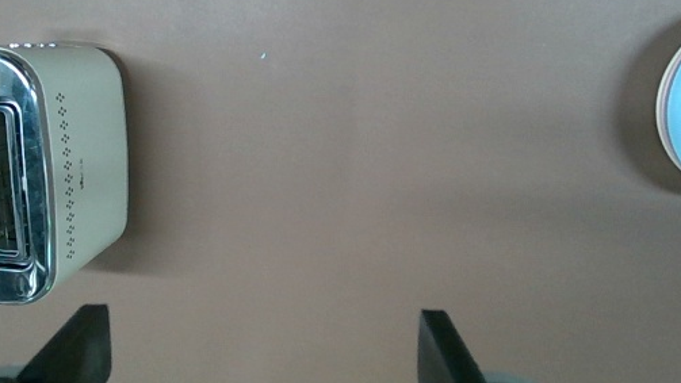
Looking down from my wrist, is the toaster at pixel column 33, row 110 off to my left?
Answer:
Yes
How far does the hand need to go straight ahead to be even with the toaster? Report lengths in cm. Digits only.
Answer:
30.5
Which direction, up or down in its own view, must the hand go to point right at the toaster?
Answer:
up
